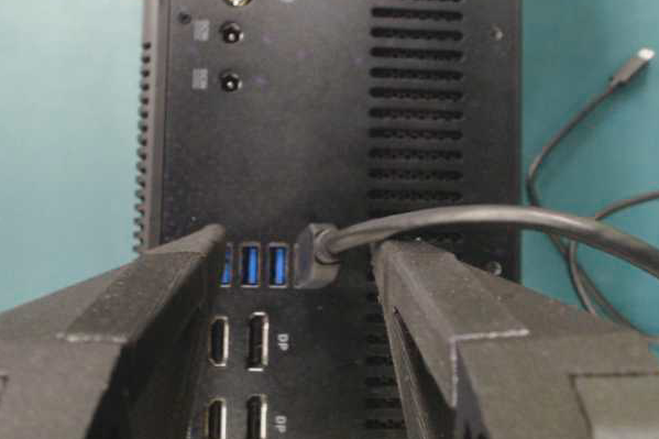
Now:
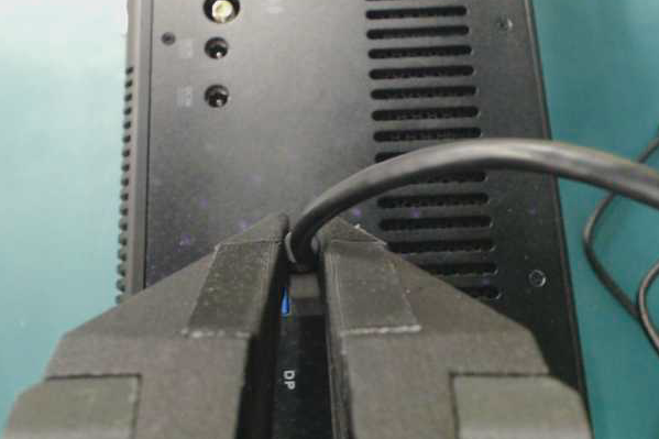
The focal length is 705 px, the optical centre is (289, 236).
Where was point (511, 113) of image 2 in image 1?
[490, 120]
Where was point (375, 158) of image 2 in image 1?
[369, 155]
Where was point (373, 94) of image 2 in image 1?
[372, 91]
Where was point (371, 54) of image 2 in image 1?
[372, 52]
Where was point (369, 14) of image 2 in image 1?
[373, 11]
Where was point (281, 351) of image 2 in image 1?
[274, 318]
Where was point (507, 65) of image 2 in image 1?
[492, 74]
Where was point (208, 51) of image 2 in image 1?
[222, 33]
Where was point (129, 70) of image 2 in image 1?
[146, 46]
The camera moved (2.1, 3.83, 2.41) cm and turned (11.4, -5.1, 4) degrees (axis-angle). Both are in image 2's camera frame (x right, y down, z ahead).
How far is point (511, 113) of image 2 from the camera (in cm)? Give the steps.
Same point in image 1: (490, 120)
Lens distortion: small
Without the rotation = (490, 120) rotated by (-11.4, 5.1, -4) degrees = (552, 244)
Disparity in y = 244 - 113 = 131 px
Pixels from centre = 244 - 236 = 8 px
Depth = (focal length · move down - pixels from centre · move ahead) / disparity = (705 · 3.83 - 8 · 2.41) / 131 = (2700.15 - 19.28) / 131 = 2680.87 / 131 = 20.5 cm
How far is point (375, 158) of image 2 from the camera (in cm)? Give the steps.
Same point in image 1: (369, 155)
Lens distortion: small
Without the rotation = (369, 155) rotated by (-11.4, 5.1, -4) degrees = (432, 288)
Disparity in y = 288 - 158 = 130 px
Pixels from centre = 288 - 236 = 52 px
Depth = (focal length · move down - pixels from centre · move ahead) / disparity = (705 · 3.83 - 52 · 2.41) / 130 = (2700.15 - 125.32) / 130 = 2574.83 / 130 = 19.8 cm
